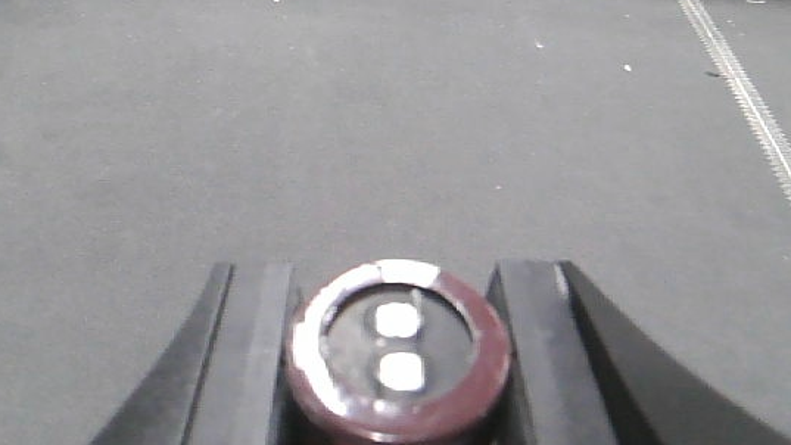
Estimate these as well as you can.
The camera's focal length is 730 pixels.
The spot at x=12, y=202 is 0.0 inches above the tabletop.
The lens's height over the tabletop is 16.2 inches.
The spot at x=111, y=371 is 0.0 inches above the tabletop.
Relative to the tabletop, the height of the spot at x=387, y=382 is 13.2 inches.
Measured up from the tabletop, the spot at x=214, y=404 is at 13.2 inches.
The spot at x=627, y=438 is 13.4 inches above the tabletop.
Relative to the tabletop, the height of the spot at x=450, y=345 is 13.2 inches.
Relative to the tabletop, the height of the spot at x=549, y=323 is 13.1 inches.
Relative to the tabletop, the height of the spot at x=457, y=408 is 13.2 inches.
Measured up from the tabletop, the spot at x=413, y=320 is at 13.2 inches.
